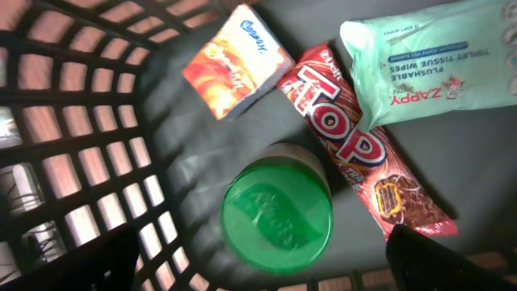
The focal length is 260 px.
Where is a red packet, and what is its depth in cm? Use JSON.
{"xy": [367, 158], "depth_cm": 19.5}
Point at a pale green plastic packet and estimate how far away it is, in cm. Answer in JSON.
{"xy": [433, 55], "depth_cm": 17.1}
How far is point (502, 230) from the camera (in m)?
0.195
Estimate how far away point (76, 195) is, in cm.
16.2
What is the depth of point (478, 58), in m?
0.167
